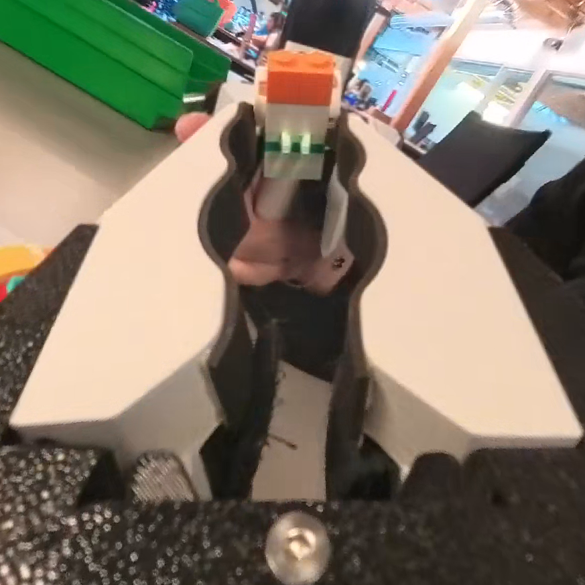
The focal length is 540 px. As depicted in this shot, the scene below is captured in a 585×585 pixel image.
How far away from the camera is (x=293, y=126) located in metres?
0.129

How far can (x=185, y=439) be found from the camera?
0.250ft

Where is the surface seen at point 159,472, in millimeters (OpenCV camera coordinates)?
(-14, 18, 64)

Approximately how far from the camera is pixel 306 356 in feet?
1.139

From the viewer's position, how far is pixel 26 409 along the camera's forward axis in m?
0.070

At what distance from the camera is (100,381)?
0.238 feet

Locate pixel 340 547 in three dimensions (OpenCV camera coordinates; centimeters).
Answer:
(0.4, 2.2, 5.7)

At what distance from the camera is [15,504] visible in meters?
0.063

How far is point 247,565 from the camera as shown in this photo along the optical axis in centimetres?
5.5

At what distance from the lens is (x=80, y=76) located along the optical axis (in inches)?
21.92

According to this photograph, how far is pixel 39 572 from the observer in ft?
0.180
